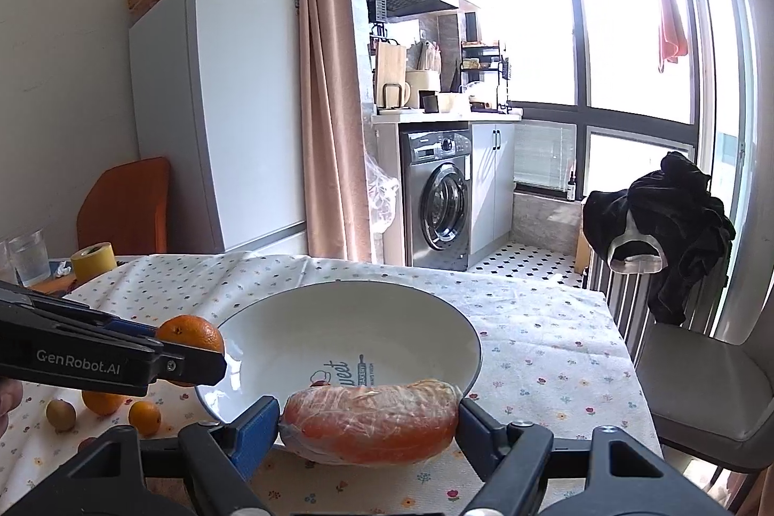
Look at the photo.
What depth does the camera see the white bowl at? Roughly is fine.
~0.35 m.
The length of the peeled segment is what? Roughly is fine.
~0.06 m.
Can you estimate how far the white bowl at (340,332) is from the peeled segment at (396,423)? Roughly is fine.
~0.23 m.
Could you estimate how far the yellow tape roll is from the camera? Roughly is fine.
~0.53 m.
